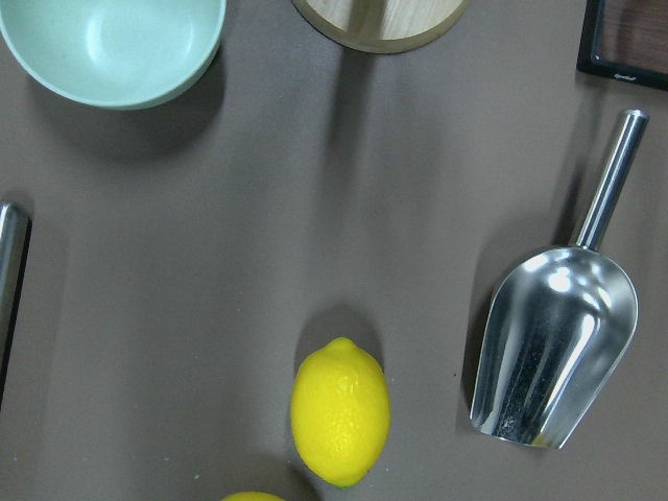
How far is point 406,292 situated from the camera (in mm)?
353

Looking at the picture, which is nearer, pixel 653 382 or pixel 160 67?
pixel 160 67

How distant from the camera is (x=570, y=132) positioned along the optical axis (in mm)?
364

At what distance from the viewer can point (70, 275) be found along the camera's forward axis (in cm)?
33.8

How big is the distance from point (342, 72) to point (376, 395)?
0.746ft

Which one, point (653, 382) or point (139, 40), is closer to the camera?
point (139, 40)

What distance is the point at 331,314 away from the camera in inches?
13.73

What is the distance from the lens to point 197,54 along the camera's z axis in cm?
32.2

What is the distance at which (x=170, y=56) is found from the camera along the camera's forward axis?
0.337 meters

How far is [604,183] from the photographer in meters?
0.310

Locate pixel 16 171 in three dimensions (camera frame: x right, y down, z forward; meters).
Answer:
(-0.223, -0.054, 0.337)

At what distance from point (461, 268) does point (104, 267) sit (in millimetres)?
256

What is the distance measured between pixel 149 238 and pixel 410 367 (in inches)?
8.23

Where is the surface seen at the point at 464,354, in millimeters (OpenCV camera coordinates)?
(95, 77, 354)

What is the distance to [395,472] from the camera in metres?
0.349

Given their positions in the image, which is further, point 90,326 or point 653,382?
point 653,382

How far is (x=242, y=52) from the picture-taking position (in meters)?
0.349

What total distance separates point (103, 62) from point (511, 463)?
409 mm

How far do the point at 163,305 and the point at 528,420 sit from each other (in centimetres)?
27.0

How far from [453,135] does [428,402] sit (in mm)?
197

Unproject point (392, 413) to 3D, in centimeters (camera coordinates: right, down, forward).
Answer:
(4.2, 12.0, 35.0)
